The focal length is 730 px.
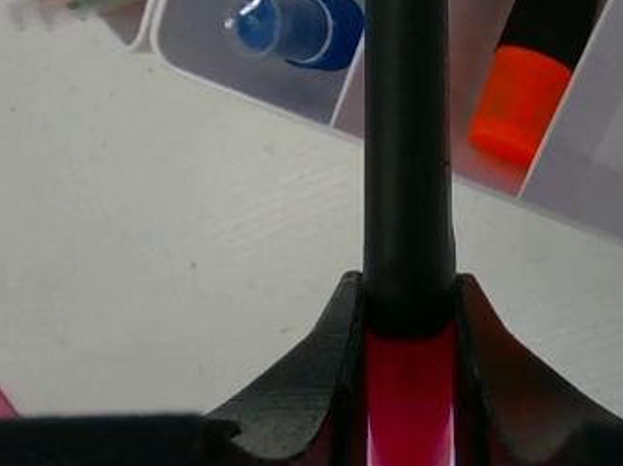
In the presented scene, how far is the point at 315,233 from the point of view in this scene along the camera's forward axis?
346mm

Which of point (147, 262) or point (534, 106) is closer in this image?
point (534, 106)

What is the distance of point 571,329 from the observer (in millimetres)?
287

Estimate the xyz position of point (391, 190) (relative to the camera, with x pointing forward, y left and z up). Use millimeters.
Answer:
(121, -13, 7)

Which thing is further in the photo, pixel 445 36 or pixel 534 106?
pixel 534 106

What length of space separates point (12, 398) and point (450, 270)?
1.411 feet

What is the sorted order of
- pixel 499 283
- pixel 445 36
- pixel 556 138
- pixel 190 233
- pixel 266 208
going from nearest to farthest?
pixel 445 36 < pixel 556 138 < pixel 499 283 < pixel 266 208 < pixel 190 233

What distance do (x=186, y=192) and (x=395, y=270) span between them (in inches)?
10.70

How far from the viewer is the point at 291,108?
199mm

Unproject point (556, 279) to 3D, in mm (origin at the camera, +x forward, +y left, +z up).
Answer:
(287, -99, -19)

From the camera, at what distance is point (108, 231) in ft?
1.372

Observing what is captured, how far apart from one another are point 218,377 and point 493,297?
6.33 inches

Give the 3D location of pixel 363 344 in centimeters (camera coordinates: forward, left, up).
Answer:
(11.5, -0.8, -1.7)

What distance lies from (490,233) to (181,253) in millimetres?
169

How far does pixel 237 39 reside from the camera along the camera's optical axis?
18.5 centimetres

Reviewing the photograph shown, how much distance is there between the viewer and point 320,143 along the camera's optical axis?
1.097 ft

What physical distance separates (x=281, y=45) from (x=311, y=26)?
0.011 meters

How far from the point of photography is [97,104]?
15.93 inches

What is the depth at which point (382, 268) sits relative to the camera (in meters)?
0.125

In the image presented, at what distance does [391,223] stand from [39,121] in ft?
1.166

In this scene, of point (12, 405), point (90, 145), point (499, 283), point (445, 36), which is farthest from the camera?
point (12, 405)

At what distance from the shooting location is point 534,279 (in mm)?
292

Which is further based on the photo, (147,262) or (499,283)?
(147,262)
